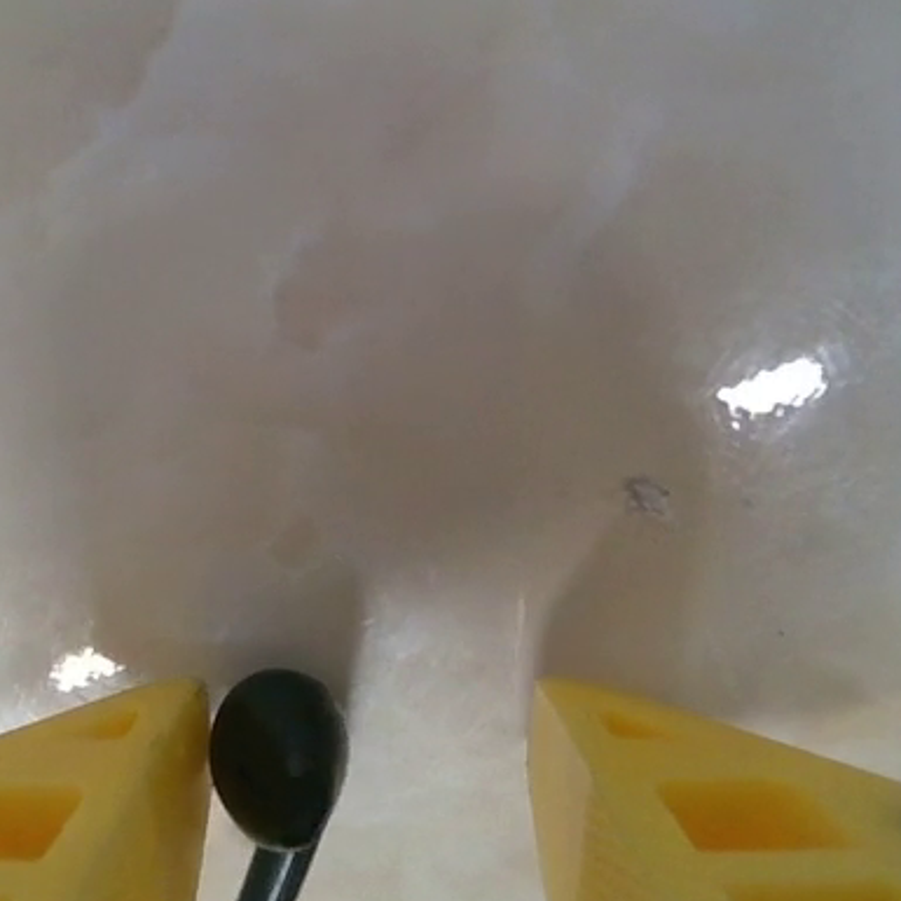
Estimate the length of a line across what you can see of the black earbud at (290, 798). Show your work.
True span ~ 1.2 cm
Opposite edges: (218, 798), (338, 798)
Apparent span = 338 - 218 = 120 px
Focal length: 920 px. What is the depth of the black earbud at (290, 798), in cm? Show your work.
Distance = focal length * true span / apparent span = 920 * 1.2 / 120 = 9.2 cm
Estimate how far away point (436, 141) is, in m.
0.075
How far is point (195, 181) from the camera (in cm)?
7.7
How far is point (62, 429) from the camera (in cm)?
8.6
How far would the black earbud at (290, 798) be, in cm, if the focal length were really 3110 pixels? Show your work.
Distance = focal length * true span / apparent span = 3110 * 1.2 / 120 = 31.1 cm
